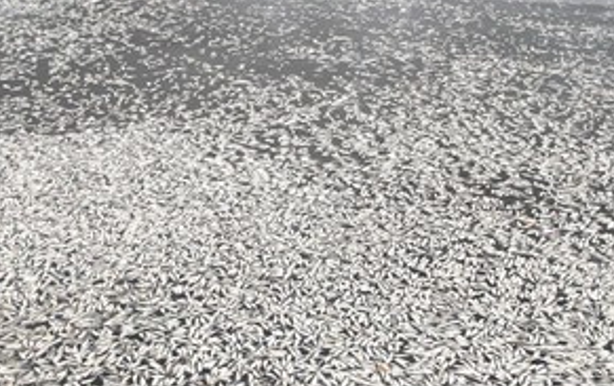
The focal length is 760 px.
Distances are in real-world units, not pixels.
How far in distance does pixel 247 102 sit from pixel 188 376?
7050 millimetres

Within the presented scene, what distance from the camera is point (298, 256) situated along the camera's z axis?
8530mm

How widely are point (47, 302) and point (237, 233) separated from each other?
7.53ft

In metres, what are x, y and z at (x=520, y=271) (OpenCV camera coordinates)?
(2.31, 0.84, 8.36)

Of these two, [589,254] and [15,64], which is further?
[15,64]

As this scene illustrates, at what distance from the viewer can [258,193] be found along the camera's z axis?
9871 mm

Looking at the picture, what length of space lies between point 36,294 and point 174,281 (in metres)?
1.35

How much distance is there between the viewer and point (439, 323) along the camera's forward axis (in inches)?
293

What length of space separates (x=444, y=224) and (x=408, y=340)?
237 cm

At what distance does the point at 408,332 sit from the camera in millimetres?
7316

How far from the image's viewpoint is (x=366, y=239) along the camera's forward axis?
8862 mm

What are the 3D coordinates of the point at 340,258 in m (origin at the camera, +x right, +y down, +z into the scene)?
(0.37, 0.71, 8.50)

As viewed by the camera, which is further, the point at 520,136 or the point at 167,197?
the point at 520,136

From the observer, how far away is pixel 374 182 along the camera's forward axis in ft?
33.7

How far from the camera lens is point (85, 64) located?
48.1 feet

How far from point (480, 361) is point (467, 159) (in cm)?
461

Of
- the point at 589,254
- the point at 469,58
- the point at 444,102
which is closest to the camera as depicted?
the point at 589,254

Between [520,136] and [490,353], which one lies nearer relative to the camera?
[490,353]

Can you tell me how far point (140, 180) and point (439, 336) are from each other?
473 cm

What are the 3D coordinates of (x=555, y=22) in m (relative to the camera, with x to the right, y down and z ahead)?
(6.22, -4.28, 18.95)

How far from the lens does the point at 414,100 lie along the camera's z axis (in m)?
13.3

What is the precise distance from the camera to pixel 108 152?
1086cm

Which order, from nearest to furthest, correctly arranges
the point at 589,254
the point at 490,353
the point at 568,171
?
1. the point at 490,353
2. the point at 589,254
3. the point at 568,171
